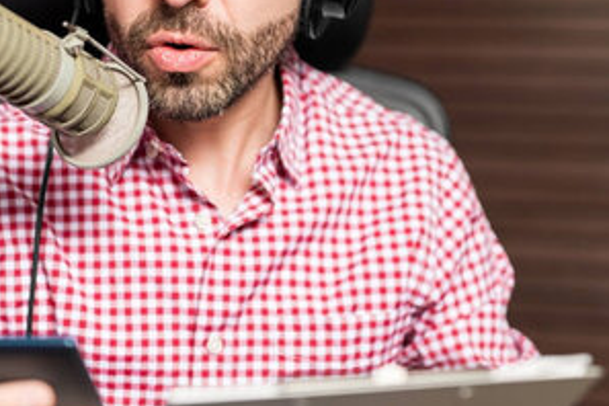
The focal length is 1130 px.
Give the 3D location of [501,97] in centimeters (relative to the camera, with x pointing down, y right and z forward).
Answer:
(-21, 40, 230)

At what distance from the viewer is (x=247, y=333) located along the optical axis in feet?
3.58

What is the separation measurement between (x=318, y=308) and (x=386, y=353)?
0.09m

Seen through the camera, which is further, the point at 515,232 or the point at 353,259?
the point at 515,232

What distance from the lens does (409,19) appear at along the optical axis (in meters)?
2.35

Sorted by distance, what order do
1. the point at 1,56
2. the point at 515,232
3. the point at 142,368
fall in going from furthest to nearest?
the point at 515,232
the point at 142,368
the point at 1,56

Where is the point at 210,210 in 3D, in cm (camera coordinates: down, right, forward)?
(1, -9, 111)

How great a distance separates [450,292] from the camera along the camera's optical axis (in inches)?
46.4

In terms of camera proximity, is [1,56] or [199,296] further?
[199,296]

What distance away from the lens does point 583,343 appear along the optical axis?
2308mm

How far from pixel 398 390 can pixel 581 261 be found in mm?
1689

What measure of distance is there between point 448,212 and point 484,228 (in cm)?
6

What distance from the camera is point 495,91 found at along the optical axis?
7.56ft

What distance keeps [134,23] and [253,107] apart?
220mm

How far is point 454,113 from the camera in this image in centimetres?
234

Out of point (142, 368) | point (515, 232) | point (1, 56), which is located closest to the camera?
point (1, 56)

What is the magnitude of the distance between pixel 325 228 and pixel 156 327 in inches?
7.9

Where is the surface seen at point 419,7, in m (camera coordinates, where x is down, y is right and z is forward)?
(-0.41, 0.24, 2.34)

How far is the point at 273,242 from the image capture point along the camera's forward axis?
1123 millimetres

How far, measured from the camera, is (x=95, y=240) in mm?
1077

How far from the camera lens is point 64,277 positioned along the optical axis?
41.9 inches

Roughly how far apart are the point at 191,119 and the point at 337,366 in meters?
0.29

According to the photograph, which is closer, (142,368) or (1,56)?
(1,56)
